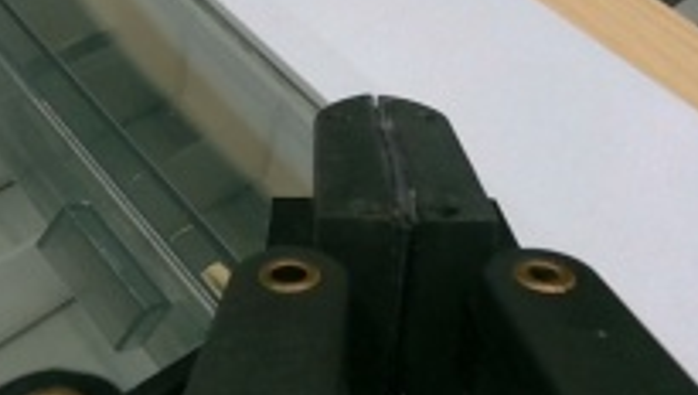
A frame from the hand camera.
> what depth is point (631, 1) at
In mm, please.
422 mm
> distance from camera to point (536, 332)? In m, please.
0.066 m
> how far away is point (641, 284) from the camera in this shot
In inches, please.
10.9 in
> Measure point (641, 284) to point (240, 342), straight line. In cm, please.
24.3 cm
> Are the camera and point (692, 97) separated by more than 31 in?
no
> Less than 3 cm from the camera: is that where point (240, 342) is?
no
